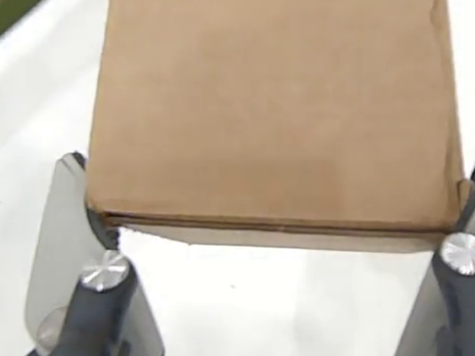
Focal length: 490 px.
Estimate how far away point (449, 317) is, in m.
0.08
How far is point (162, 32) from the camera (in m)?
0.11
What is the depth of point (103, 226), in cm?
10.1
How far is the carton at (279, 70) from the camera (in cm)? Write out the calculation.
True size: about 7.7 cm
Edges: (99, 70), (454, 70)
Size in pixels = 454 - 99 = 355 px
Depth = focal length * true size / size in pixels = 490 * 7.7 / 355 = 10.6 cm
